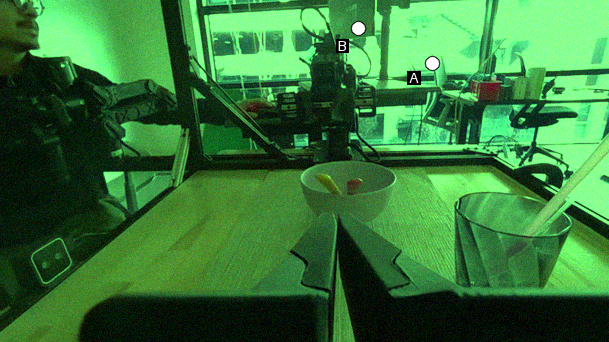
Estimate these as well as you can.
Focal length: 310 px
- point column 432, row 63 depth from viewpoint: 305.5 cm.
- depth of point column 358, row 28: 112.7 cm.
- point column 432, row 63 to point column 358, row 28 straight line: 226.4 cm.
